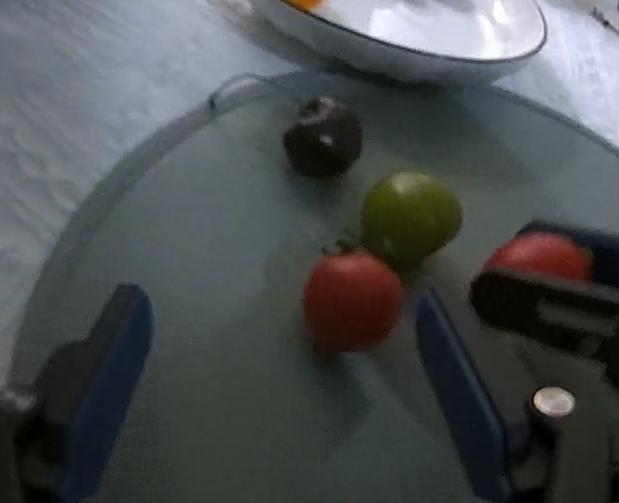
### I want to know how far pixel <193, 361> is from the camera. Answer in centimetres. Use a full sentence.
In this image, the depth of pixel <193, 361> is roughly 14.0 cm.

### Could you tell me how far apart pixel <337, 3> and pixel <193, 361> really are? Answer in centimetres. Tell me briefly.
The estimated distance from pixel <193, 361> to pixel <337, 3> is 20.2 cm.

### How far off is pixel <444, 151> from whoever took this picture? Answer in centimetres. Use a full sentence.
As far as I can tell, pixel <444, 151> is 21.3 cm from the camera.

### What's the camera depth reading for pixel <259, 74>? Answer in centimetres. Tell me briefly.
The distance between the lens and pixel <259, 74> is 21.5 cm.

